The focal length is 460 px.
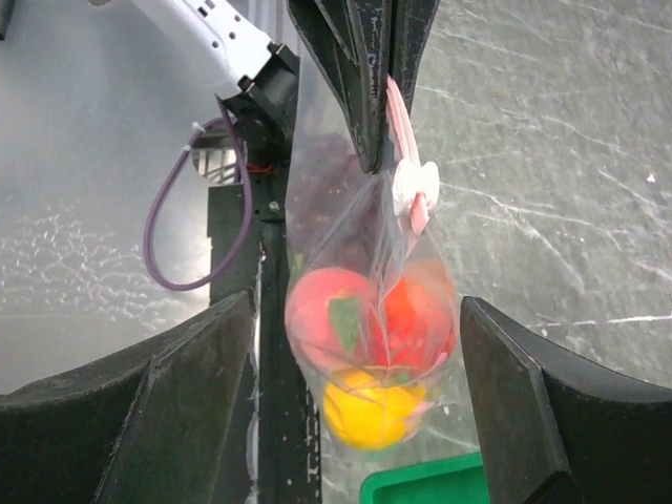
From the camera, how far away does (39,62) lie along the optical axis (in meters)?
0.639

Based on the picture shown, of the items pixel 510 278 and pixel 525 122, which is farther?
pixel 525 122

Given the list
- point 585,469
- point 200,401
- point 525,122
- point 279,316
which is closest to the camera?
point 585,469

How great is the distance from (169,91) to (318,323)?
46.5 centimetres

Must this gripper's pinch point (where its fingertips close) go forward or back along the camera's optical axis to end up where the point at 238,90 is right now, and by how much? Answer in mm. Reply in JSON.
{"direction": "forward", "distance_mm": 283}

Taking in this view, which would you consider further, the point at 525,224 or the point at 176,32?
the point at 525,224

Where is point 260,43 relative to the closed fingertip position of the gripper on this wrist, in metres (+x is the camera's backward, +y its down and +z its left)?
(-0.282, -0.213, 0.076)

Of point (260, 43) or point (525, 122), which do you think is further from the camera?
point (525, 122)

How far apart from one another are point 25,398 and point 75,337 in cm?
50.5

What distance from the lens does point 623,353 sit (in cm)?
48.6

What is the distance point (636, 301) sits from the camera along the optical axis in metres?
0.504

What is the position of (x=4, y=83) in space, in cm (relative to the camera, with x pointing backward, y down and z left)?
(-63.0, -22.2, 43.4)

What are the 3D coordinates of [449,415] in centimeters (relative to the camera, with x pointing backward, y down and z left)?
(-47.4, 17.3, -12.1)

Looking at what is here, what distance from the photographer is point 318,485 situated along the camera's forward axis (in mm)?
459

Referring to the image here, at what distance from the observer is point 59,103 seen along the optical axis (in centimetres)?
61.6

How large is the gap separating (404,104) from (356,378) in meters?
0.167

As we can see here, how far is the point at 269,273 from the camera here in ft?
1.736

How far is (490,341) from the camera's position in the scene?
0.354ft

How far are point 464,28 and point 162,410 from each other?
68.8cm

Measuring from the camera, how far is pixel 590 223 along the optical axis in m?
0.537

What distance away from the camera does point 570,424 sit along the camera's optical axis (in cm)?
6.5

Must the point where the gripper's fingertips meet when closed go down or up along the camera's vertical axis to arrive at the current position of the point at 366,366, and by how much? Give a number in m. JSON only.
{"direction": "down", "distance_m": 0.048}

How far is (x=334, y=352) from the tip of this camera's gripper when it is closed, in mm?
134

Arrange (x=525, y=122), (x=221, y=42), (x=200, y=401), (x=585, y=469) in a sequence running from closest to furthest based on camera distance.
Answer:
(x=585, y=469) → (x=200, y=401) → (x=221, y=42) → (x=525, y=122)

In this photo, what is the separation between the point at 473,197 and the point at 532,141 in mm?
120

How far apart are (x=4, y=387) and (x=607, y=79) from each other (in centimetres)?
82.8

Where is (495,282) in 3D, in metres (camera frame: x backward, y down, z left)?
(-0.518, 0.036, -0.186)
